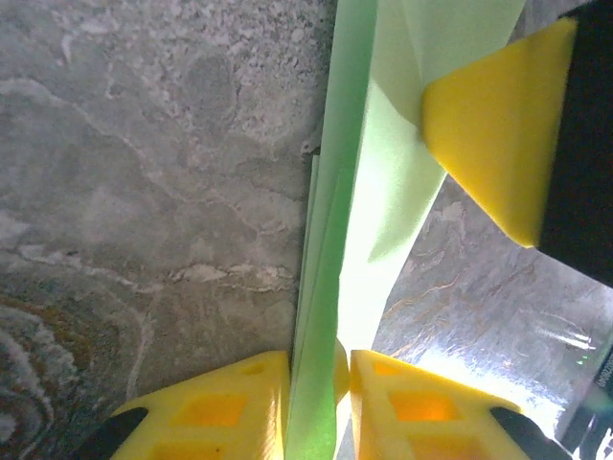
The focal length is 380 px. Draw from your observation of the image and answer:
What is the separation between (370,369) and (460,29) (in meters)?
0.089

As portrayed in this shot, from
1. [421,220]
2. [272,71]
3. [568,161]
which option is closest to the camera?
[568,161]

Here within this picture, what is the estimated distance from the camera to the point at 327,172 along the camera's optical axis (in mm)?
88

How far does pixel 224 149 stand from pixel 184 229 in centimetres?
1.7

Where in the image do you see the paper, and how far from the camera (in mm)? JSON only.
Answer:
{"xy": [335, 192], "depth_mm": 89}

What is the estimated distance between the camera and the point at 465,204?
13.5cm

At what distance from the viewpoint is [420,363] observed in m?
0.135

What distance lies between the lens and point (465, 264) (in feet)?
0.467

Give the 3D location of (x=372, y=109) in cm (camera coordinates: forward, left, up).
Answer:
(8.8, -1.4, 2.8)

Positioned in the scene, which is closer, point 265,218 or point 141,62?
point 141,62

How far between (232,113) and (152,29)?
0.062 ft

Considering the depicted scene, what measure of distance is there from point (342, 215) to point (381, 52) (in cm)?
3.8

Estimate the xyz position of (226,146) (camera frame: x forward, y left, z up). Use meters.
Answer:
(0.074, 0.017, 0.017)

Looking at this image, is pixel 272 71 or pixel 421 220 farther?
pixel 421 220

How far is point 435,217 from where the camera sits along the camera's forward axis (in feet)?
0.405

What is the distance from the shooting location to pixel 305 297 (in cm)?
9.2

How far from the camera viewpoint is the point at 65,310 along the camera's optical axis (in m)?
0.062

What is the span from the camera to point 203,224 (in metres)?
0.074
